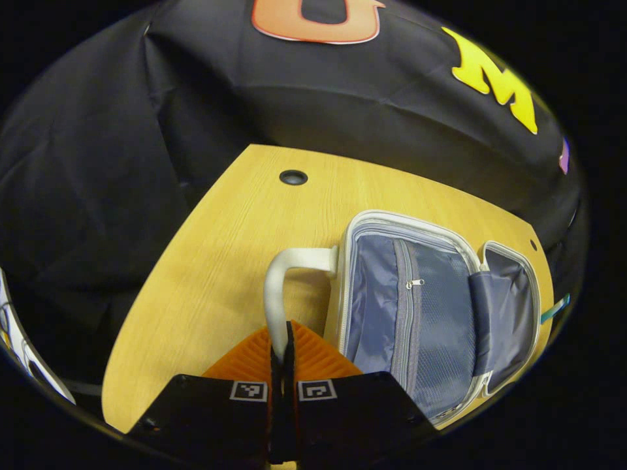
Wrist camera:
Is it the case that the wooden table at (220, 241) lies farther from the camera than the small white suitcase at (435, 313)? (yes/no)

Yes.

Distance of point (416, 194) from the lens (m)?

~0.396 m.

Which of point (335, 219) and point (454, 267) is at the front, depth-wise?

Point (454, 267).

